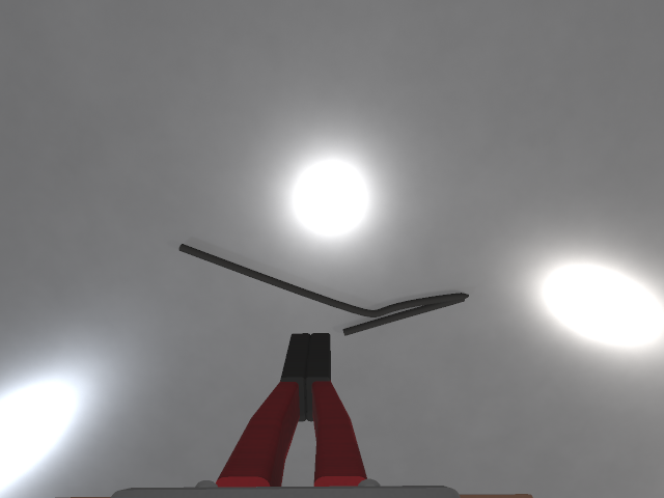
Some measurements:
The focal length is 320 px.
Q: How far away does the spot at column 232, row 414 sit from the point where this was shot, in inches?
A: roughly 13.0 in
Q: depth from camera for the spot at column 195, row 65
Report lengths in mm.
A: roughly 255 mm
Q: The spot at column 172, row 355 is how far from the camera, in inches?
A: roughly 12.3 in
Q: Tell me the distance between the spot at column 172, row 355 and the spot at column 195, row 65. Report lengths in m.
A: roughly 0.261 m
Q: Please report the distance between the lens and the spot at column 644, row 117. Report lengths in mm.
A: roughly 264 mm
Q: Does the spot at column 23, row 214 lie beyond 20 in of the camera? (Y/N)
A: N
